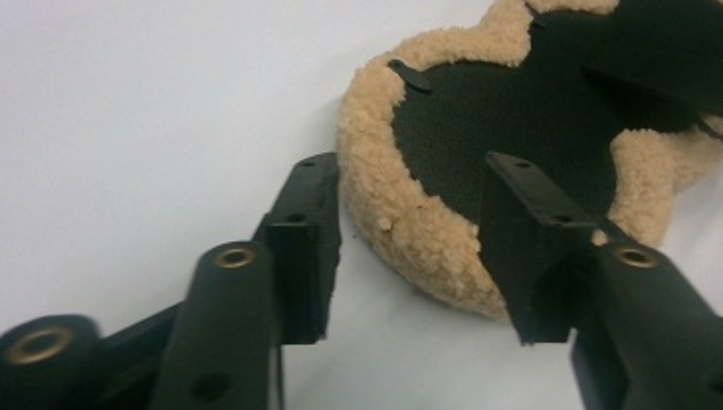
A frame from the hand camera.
Compared to the spot at (x=601, y=351), how much farther from the lens is the spot at (x=331, y=103)?
5.3 inches.

Compared to the spot at (x=482, y=395), how much farther from the lens is the spot at (x=230, y=195)?
1.1 inches.

Compared to the spot at (x=347, y=315), how much farther from the lens is the spot at (x=569, y=117)?
1.4 inches.

Give an estimate of the distance between the spot at (x=436, y=311) and the spot at (x=230, y=195).
3.4 inches.

Less than 7.5 inches between the lens and the spot at (x=436, y=311)?
Yes.

